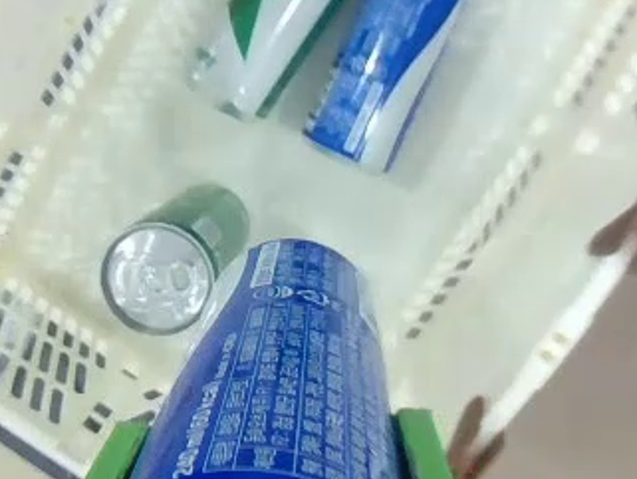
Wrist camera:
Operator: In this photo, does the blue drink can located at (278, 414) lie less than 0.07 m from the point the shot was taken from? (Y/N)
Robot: N
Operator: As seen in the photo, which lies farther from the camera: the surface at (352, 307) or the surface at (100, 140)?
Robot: surface at (100, 140)
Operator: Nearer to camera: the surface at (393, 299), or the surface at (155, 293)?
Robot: surface at (155, 293)
